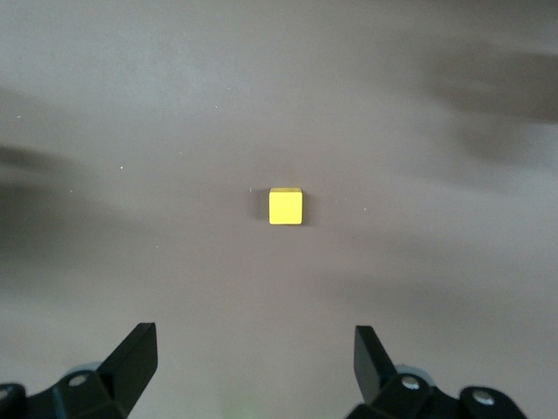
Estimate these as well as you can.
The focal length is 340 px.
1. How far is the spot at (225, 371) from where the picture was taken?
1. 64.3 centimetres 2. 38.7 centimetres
1.
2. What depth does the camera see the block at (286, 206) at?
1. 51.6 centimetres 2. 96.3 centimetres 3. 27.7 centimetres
1.
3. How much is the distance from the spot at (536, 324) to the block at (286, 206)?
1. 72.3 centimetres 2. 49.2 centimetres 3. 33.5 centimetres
2.
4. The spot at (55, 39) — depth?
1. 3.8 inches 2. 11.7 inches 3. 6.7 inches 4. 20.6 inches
4.
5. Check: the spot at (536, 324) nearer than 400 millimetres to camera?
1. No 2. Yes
1.
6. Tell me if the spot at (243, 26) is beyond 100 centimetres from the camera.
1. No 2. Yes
1.
